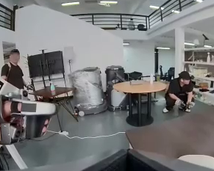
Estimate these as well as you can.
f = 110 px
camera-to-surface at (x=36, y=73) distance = 3.45m
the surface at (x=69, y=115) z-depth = 2.70m
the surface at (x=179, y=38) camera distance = 3.12m
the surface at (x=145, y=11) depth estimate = 7.40m
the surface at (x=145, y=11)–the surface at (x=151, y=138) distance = 9.50m
